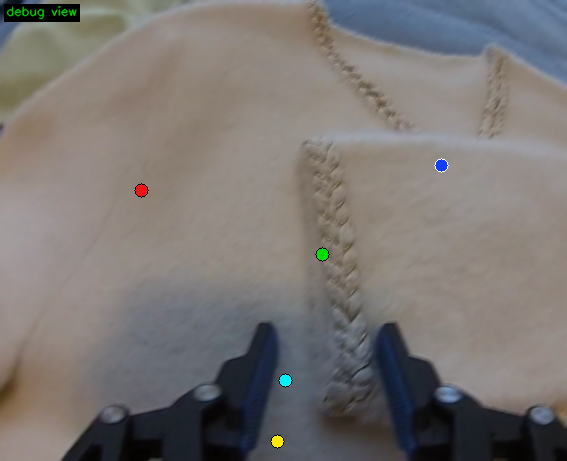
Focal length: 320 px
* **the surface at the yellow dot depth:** 10.6 cm.
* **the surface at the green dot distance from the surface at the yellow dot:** 7.8 cm.
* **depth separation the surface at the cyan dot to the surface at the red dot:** 2.7 cm.
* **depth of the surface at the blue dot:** 14.5 cm.
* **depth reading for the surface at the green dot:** 13.1 cm.
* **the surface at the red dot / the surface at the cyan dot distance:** 10.6 cm.
